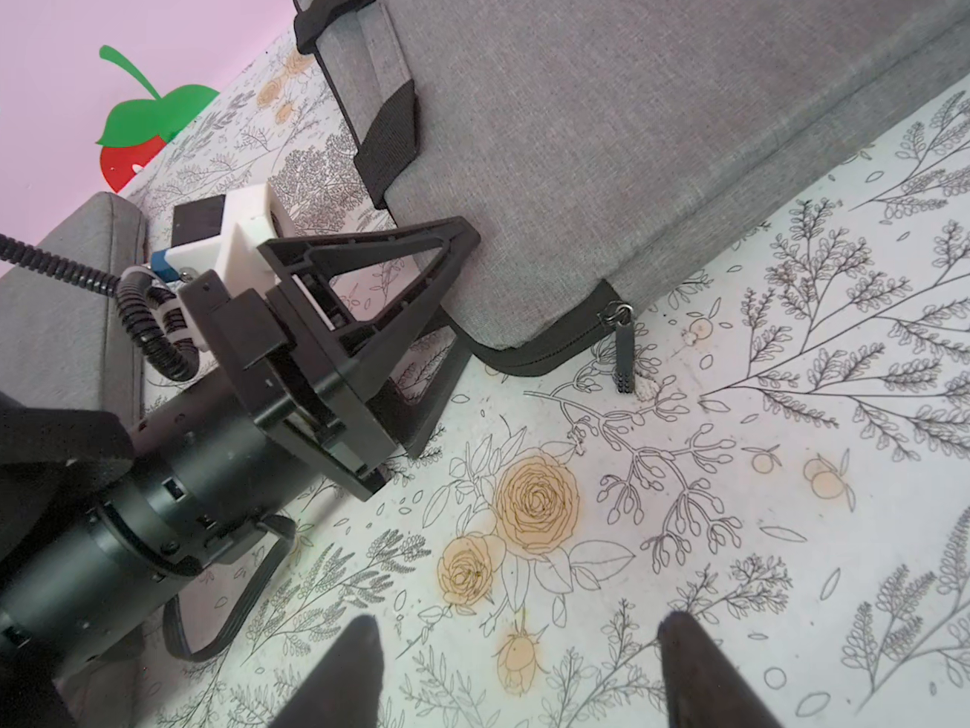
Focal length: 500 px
Q: do i go right to grab the black strap at 341,1?
A: No
Q: How far must you still advance to be level with the black strap at 341,1? Report lengths in cm.
A: That'd be 33.7 cm.
Q: how far left or right do the fingers have to go to be in line with the bag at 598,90
Report lengths in cm.
A: I'd say 3.4 cm right.
Q: From the fingertips, how far forward (along the gripper axis) is the bag? Report lengths in cm.
A: 19.5 cm more.
Q: Based on the hand-eye camera, up or down to aim at the black strap at 341,1?
A: Looks like up.
